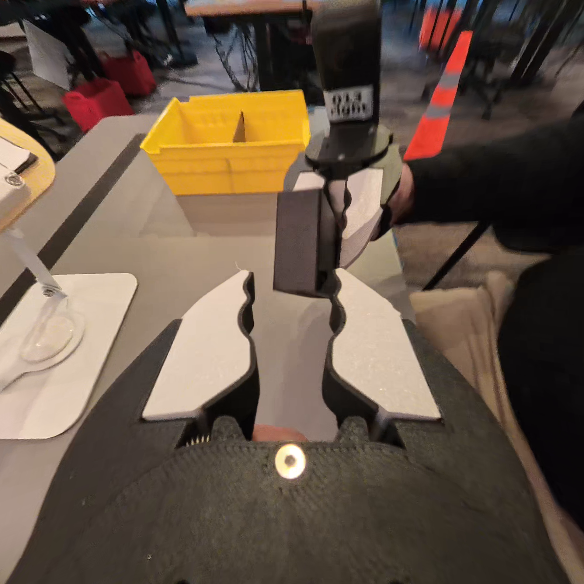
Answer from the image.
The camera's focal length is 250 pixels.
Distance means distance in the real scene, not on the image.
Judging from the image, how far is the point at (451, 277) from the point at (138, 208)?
approx. 131.5 centimetres
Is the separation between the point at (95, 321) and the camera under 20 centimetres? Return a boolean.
false
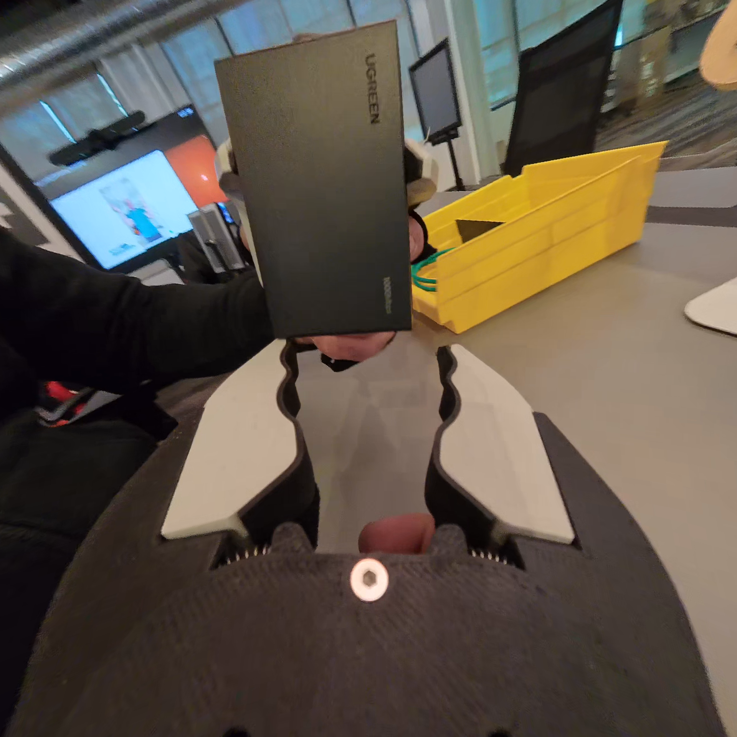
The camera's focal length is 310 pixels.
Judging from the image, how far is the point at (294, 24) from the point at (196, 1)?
approx. 113.6 centimetres
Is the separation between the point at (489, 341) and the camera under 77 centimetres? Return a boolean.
true
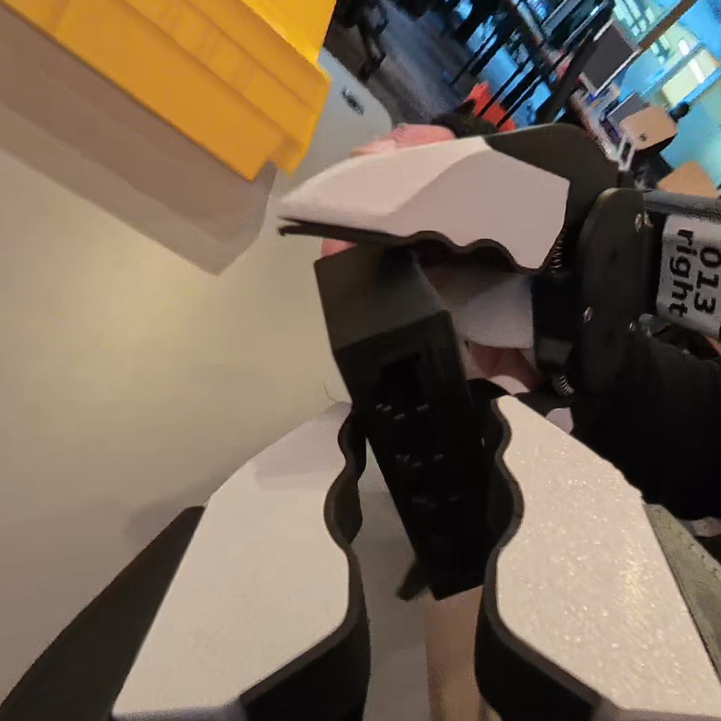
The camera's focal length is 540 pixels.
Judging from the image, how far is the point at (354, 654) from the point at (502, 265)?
approx. 12.3 centimetres
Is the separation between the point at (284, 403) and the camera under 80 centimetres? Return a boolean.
true
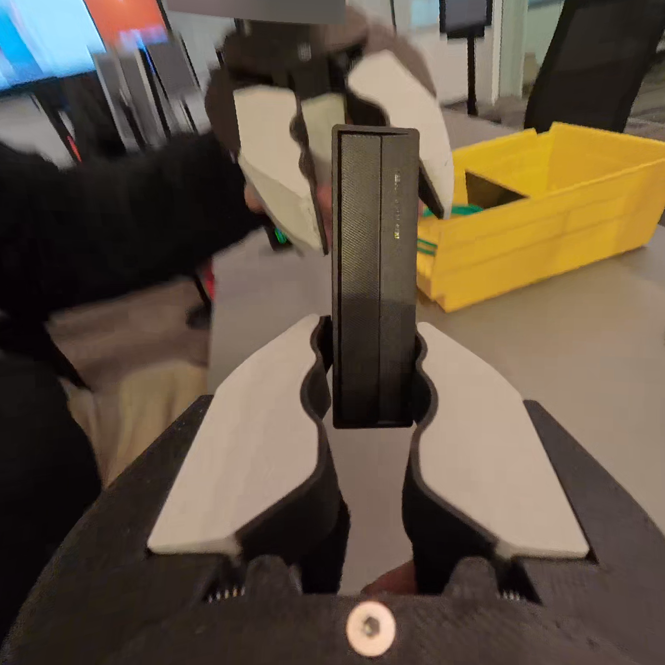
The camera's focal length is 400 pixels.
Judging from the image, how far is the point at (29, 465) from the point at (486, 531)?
approx. 30.8 centimetres
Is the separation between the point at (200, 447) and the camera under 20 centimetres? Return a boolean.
true
